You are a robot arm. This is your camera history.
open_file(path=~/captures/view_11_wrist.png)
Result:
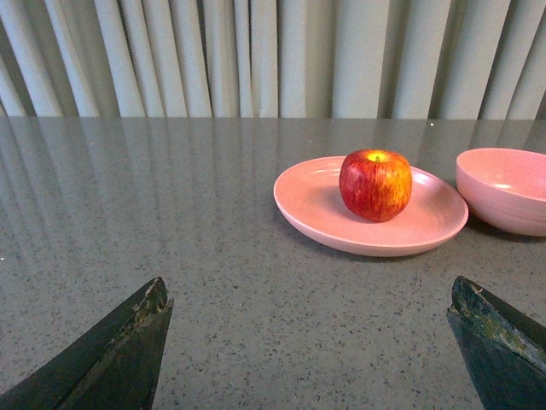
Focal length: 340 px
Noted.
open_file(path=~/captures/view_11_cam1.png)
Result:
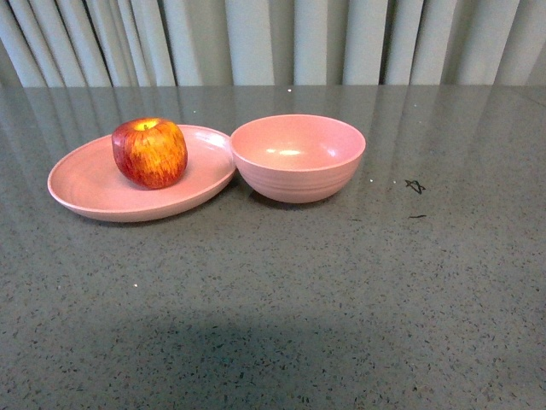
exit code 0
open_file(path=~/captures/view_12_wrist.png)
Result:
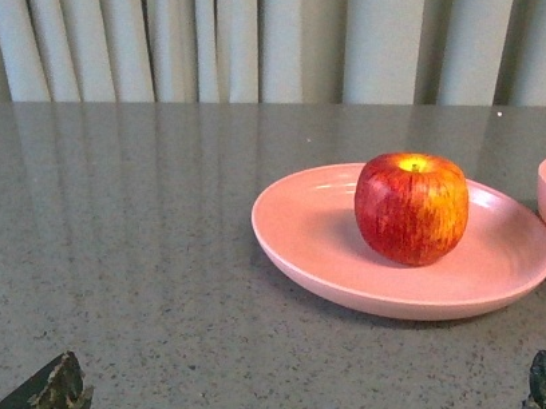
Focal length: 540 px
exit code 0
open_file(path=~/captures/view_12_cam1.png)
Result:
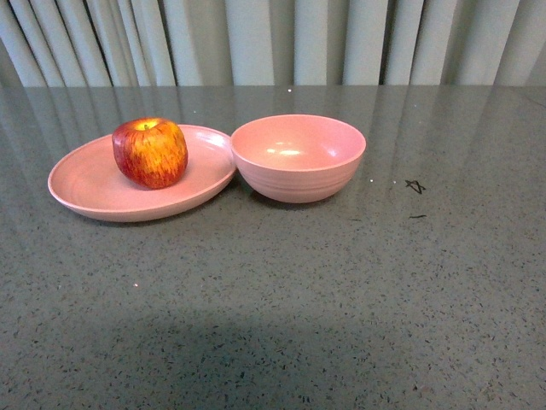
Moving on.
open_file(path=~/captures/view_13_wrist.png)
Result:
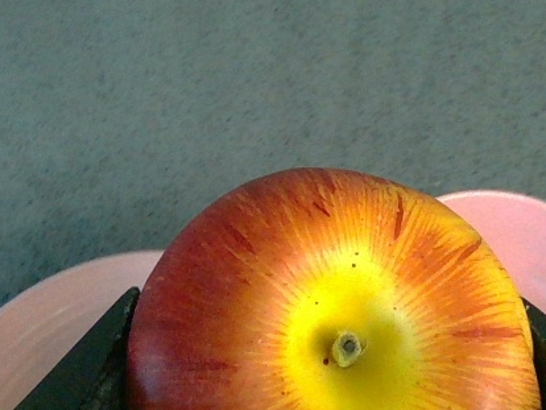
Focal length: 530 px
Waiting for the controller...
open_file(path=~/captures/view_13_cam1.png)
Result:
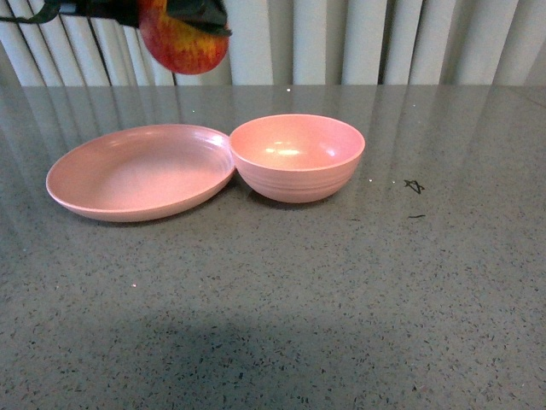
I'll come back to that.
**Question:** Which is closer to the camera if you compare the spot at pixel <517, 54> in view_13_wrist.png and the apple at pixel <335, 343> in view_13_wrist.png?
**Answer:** Closer: the apple at pixel <335, 343> in view_13_wrist.png

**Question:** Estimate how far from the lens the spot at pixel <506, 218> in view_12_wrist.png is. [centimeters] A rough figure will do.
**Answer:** Looks like 38 cm.

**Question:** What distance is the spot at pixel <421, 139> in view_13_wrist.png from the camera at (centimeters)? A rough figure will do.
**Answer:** Looks like 33 cm.

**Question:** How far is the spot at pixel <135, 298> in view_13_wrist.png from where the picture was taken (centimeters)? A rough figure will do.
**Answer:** I'd estimate 9 cm.

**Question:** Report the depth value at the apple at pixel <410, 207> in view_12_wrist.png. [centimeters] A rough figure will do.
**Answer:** Maybe 32 cm.

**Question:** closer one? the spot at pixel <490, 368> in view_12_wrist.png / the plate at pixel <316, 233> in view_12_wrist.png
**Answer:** It's the spot at pixel <490, 368> in view_12_wrist.png.

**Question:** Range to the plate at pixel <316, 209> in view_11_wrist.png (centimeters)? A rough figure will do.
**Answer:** Close to 37 cm.

